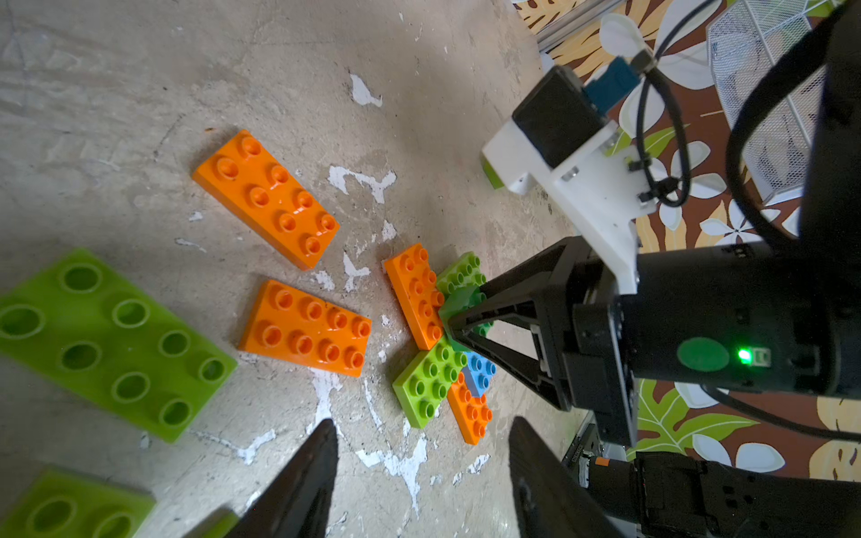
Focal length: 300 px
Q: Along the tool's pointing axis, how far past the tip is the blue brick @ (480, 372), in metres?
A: 0.121 metres.
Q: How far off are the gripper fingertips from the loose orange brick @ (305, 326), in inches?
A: 3.3 inches.
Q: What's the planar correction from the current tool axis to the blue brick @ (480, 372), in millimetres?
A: Right: 44 millimetres / down: 97 millimetres.
